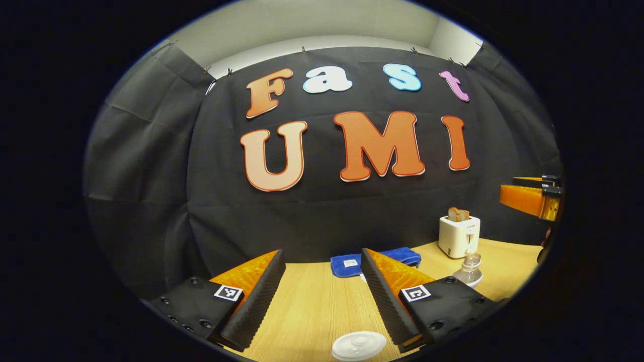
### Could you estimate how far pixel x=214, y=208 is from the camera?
64.3 cm

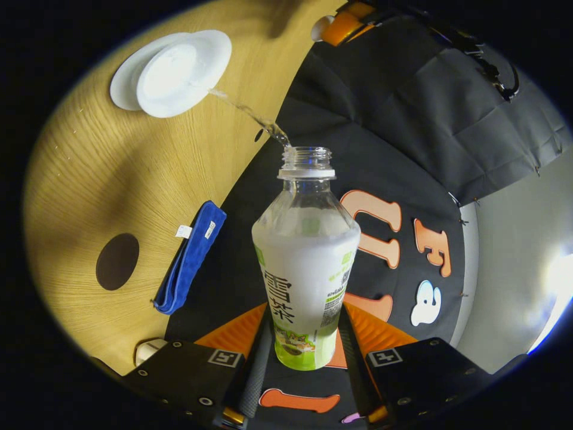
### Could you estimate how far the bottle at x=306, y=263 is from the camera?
7.3 cm

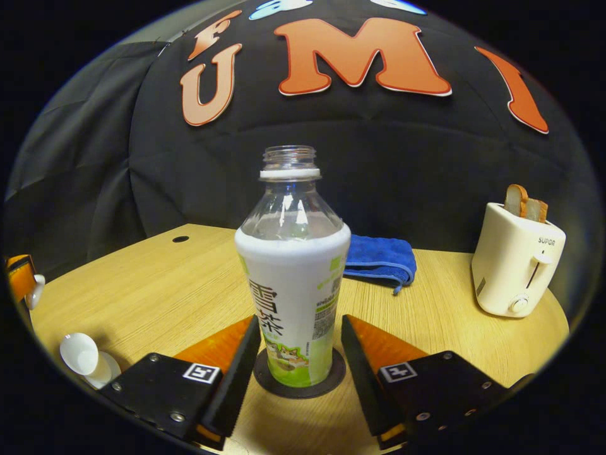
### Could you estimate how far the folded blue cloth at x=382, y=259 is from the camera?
30.6 cm

